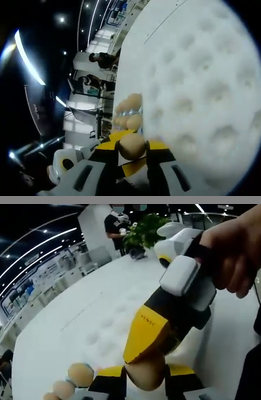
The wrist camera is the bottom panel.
pixel (170, 234) or pixel (86, 261) in front = Pixel (170, 234)
farther from viewpoint pixel (237, 311) vs pixel (142, 353) = Pixel (237, 311)
viewer distance to pixel (218, 307) = 8.3 inches
